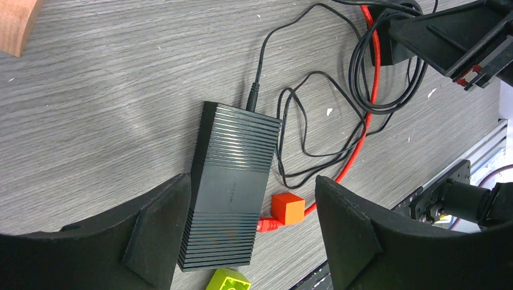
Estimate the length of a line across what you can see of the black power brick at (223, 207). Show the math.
True size ≈ 13.7 cm
Endpoints: (212, 268), (243, 110)
Size in pixels = sqrt((243 - 212)^2 + (268 - 110)^2) = 161 px
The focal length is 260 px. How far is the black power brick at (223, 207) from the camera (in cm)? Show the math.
Distance from the camera = focal length * true size / size in pixels = 260 * 13.7 / 161 = 22.1 cm
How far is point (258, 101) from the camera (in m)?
0.250
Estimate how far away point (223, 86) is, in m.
0.230
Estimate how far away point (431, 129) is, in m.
0.435
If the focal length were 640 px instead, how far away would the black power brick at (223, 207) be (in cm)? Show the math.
Distance from the camera = focal length * true size / size in pixels = 640 * 13.7 / 161 = 54.5 cm
